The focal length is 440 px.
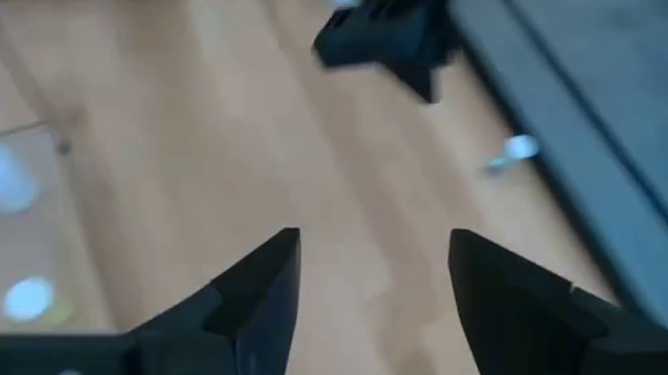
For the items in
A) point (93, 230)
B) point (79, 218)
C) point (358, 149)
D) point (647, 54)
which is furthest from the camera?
point (647, 54)

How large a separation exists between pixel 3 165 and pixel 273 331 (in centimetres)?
34.3

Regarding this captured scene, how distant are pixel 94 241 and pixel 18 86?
19.7 centimetres

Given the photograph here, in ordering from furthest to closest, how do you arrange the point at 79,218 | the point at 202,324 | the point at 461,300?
the point at 79,218 > the point at 461,300 > the point at 202,324

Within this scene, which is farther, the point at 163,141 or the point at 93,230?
the point at 163,141

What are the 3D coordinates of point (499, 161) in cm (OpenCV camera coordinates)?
(20.2, -3.1, 53.3)

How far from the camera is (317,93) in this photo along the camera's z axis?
53.5 centimetres

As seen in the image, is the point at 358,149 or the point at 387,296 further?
the point at 358,149

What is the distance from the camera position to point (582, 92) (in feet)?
6.311

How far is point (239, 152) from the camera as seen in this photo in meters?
0.478

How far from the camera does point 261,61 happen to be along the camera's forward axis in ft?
1.758

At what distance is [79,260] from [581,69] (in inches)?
86.69

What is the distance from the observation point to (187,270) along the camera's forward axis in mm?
415

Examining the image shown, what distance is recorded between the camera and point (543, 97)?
1.837 m

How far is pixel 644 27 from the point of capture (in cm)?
222.3

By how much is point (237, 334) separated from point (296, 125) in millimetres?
456

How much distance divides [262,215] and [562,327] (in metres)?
0.406

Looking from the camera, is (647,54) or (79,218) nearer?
(79,218)

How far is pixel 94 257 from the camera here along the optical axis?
1.313ft

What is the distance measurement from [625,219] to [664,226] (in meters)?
0.178

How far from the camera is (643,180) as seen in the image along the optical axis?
1773 mm

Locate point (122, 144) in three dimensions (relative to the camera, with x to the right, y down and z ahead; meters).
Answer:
(-0.222, -0.045, 0.452)

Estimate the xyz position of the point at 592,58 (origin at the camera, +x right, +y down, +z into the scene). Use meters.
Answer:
(1.215, -0.608, 2.034)
